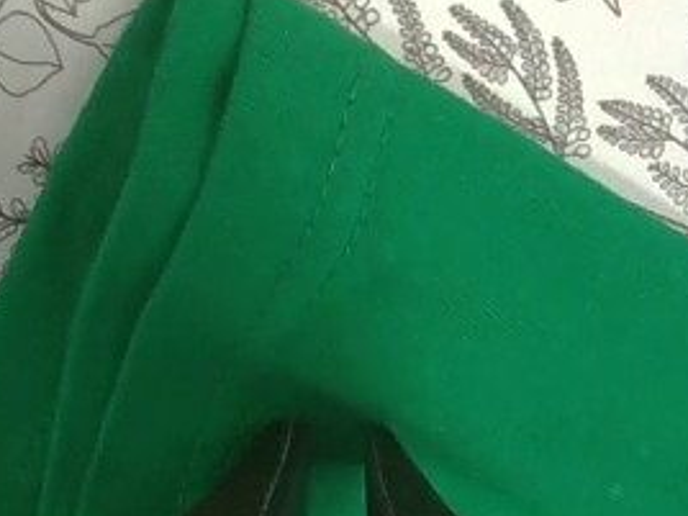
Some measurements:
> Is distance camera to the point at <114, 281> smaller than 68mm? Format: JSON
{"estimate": false}
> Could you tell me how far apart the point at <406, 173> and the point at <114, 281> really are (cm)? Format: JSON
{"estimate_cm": 4.1}
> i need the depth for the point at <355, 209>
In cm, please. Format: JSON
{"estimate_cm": 13.6}
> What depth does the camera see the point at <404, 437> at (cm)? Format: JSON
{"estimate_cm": 15.0}
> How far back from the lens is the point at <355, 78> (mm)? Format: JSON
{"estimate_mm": 133}
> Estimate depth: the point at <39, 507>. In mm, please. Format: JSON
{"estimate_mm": 136}
